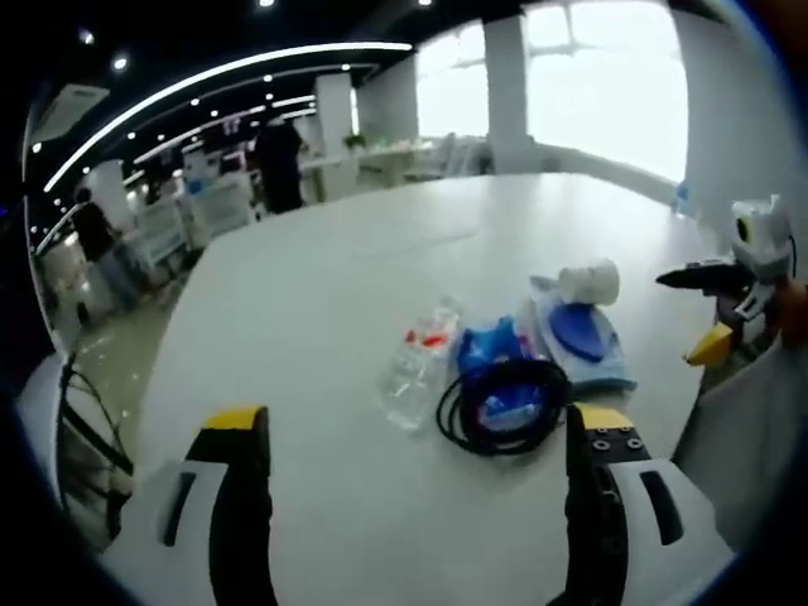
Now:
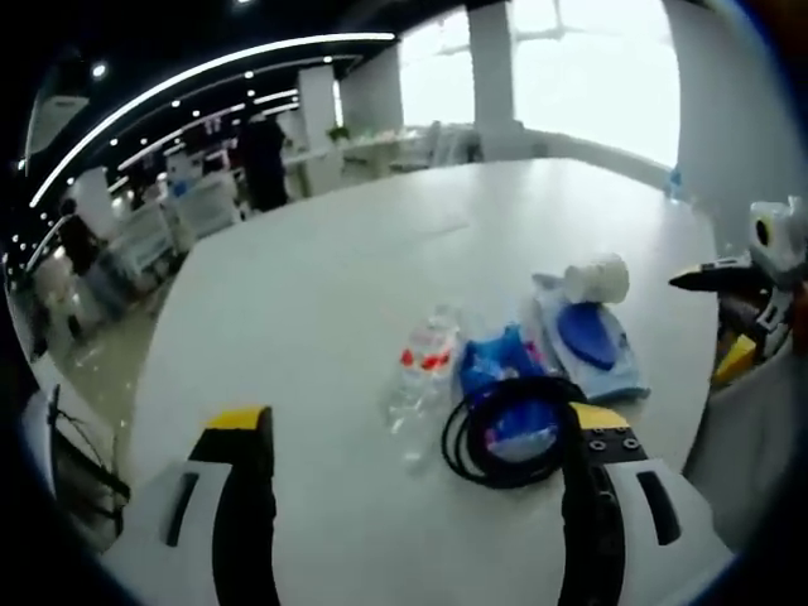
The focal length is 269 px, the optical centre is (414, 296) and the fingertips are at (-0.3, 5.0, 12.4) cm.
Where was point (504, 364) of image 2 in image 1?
[497, 351]
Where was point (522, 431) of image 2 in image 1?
[510, 406]
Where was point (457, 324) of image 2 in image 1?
[457, 314]
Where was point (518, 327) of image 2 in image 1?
[512, 320]
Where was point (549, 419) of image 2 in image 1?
[535, 398]
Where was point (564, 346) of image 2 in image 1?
[555, 340]
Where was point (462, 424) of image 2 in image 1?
[455, 401]
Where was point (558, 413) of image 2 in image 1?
[543, 393]
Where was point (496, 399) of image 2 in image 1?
[488, 380]
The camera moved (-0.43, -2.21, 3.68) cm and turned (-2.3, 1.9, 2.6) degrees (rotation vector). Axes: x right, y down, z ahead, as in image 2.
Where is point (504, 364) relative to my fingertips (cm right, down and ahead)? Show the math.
In image 1: (497, 351)
Lens distortion: small
Without the rotation = (497, 351) rotated by (2.3, -1.9, -2.6) degrees = (489, 336)
Disparity in y = 336 − 364 = -28 px
Pixels from centre = 336 − 296 = 40 px
Depth = (focal length × move down − pixels from centre × move ahead) ÷ disparity = (269 × (-2.21) − 40 × 3.68) ÷ (-28) = (-594.49 − 147.2) ÷ (-28) = -741.69 ÷ (-28) = 26.5 cm
Right of the camera ≈ 9.4 cm
Down from the camera ≈ 7.1 cm
From the fingertips = (right, down, depth) − fingertips = (9.4, 7.1, 26.5) − (-0.3, 5.0, 12.4) = (9.7, 2.1, 14.1) cm
If I closed now, would that point be between the fingertips? no
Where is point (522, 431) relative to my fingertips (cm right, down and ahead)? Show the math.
In image 1: (510, 406)
Lens distortion: too large to triangulate
Depth ≈ 18.9 cm
Right of the camera ≈ 8.8 cm
Down from the camera ≈ 11.1 cm
From the fingertips = (right, down, depth) − fingertips = (8.8, 11.1, 18.9) − (-0.3, 5.0, 12.4) = (9.1, 6.1, 6.5) cm
If I closed now, would that point be between the fingertips? no
